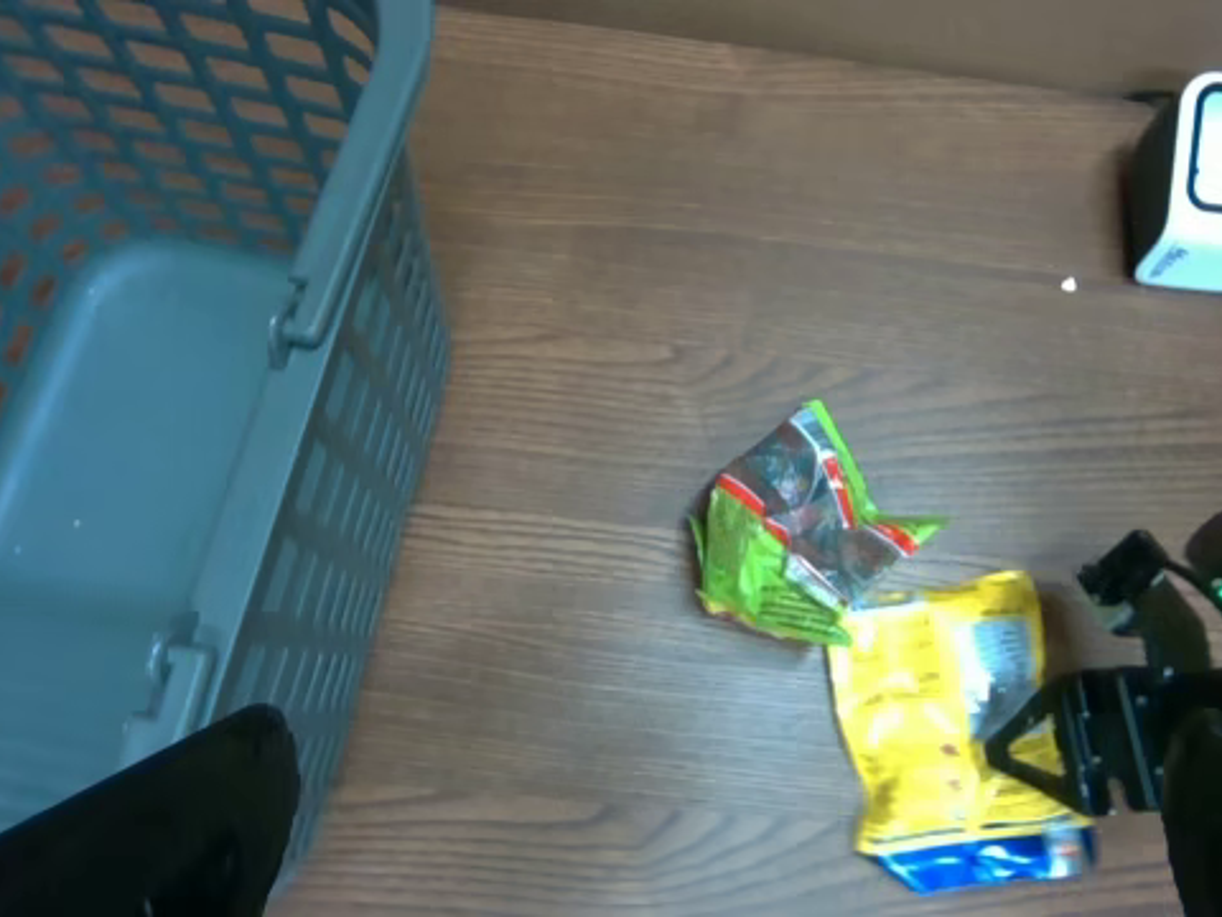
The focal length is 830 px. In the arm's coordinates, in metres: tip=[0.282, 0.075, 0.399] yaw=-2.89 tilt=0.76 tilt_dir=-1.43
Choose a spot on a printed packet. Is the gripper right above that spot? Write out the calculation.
Printed packet: at (938, 666)
Spot straight below the gripper: (643, 724)
Gap right in the image ≈ 0.173 m
Gap up in the image ≈ 0.035 m
Image right, in the arm's axes = (cos(yaw), sin(yaw)) = (cos(-2.89), sin(-2.89)) = (-0.969, -0.249)
Image up, in the arm's axes = (-sin(yaw), cos(yaw)) = (0.249, -0.969)
Move = gap right * image right + gap up * image up = 0.173 * (-0.969, -0.249) + 0.035 * (0.249, -0.969) = (-0.159, -0.077) m
New position = tip + move = (0.282, 0.075) + (-0.159, -0.077) = (0.123, -0.002) m
Distance to move = sqrt((-0.159)^2 + (-0.077)^2) = 0.177 m
Lined up (within 0.02 m)? 0.177 >= 0.02, so no
